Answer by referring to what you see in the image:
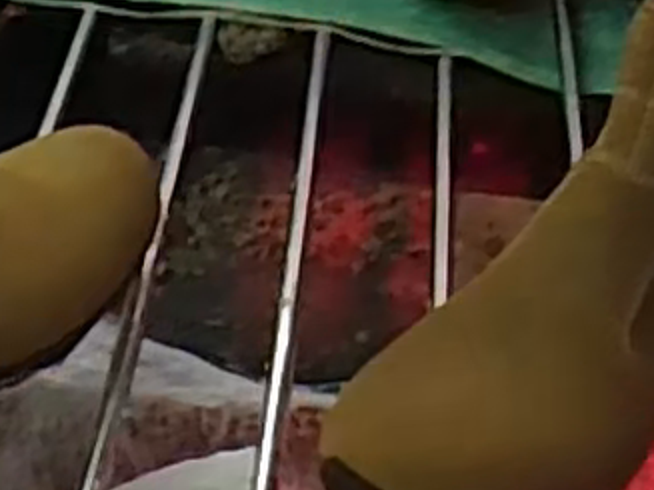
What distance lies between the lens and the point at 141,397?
2.167 feet

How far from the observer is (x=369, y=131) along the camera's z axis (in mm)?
1052

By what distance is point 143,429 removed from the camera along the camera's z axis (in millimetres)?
680

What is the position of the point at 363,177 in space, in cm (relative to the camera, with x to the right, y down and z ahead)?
(2.6, -5.2, 103.2)

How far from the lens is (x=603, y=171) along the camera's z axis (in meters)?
0.533

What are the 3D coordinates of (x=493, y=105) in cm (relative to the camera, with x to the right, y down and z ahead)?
(13.1, -11.1, 108.5)

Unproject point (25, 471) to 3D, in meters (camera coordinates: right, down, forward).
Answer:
(-0.160, 0.120, 0.687)

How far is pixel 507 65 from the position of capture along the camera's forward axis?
31.38 inches

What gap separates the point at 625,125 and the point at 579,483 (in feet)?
0.458

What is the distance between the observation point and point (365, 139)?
105.0 centimetres

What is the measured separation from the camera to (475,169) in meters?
1.099

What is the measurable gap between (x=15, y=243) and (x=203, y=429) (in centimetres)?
18.2

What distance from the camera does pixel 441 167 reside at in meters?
0.712

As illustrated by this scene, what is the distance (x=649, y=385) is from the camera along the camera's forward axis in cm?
54.3
